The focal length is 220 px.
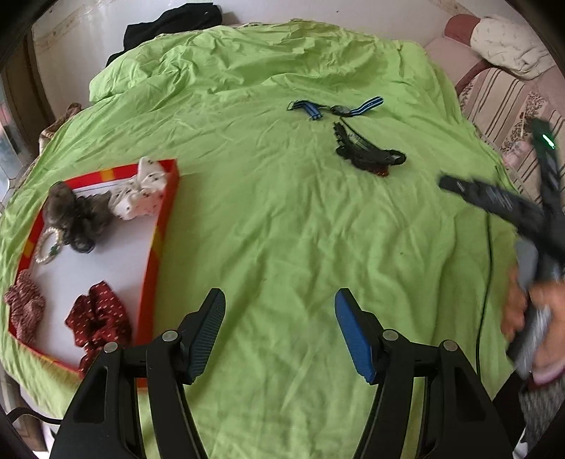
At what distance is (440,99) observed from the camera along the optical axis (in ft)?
1.221

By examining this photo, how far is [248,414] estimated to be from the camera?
0.127 meters

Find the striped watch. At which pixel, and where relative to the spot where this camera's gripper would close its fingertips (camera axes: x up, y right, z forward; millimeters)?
(341,109), offset (305, 129, 263)

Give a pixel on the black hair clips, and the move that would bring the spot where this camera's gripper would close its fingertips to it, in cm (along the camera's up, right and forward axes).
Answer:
(369, 154), offset (15.7, 13.1, 15.5)

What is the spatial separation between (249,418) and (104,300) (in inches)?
6.15

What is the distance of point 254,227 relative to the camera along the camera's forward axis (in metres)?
0.226

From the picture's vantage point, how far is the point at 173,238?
0.214m

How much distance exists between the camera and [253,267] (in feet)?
0.662

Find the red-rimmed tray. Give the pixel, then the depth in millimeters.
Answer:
(161, 233), 200 millimeters

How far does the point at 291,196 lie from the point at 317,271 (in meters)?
0.097

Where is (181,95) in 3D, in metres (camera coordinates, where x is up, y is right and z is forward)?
(0.344, -0.241, 0.405)

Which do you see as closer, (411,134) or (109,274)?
(109,274)

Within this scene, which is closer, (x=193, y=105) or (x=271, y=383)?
(x=271, y=383)

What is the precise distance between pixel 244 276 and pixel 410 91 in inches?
21.48

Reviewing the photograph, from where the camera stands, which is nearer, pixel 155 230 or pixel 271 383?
pixel 271 383

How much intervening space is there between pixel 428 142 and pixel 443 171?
9.0 cm

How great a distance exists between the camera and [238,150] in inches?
11.65

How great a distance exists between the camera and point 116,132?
327mm

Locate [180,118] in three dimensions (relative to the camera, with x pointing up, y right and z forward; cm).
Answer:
(23.6, -19.9, 35.4)

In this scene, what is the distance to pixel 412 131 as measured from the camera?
1.210 ft
